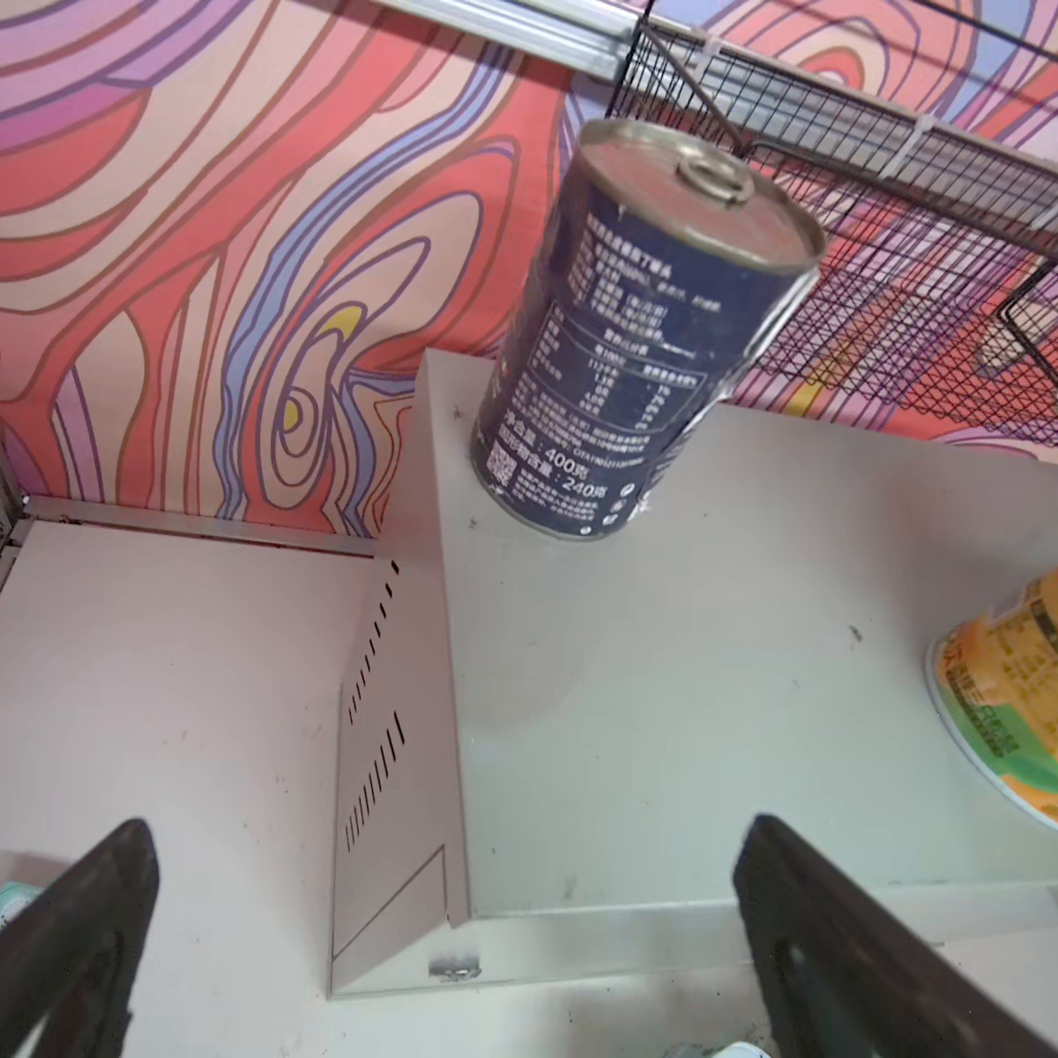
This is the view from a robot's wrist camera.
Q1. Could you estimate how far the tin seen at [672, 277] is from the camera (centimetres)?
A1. 14.9 cm.

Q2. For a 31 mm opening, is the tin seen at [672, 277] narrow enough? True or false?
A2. False.

